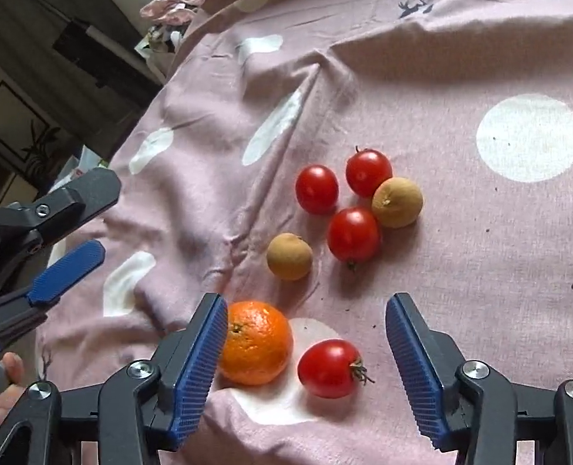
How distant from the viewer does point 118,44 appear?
1.108 meters

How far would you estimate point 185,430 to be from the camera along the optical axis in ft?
0.243

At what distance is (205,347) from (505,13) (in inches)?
10.67

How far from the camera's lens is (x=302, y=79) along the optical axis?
0.853 feet

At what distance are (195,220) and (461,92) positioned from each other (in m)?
0.201

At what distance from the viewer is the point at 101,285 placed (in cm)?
30.2

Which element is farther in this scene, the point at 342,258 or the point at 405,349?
the point at 342,258

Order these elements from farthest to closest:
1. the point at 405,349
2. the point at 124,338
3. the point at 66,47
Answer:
the point at 66,47, the point at 124,338, the point at 405,349

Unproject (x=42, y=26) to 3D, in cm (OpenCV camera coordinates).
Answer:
(-119.5, -95.3, 123.1)

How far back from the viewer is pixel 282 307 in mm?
200

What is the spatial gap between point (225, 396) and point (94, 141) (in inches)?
81.32

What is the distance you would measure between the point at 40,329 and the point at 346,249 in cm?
35.7

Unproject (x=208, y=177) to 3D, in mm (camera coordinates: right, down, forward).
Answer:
(-64, -44, 288)

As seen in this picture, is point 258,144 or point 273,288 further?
point 258,144

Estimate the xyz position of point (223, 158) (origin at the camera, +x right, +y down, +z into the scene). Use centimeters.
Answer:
(-5.4, -6.3, 30.2)

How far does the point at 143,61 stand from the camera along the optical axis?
3.906 ft

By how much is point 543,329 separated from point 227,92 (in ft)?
1.186

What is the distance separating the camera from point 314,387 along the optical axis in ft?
0.480

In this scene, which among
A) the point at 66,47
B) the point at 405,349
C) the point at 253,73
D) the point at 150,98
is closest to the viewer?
the point at 405,349

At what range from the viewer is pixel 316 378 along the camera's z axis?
0.145 meters

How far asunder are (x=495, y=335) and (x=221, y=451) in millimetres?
136

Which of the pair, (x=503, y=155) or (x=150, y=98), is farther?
(x=150, y=98)

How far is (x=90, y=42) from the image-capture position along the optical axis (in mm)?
1023
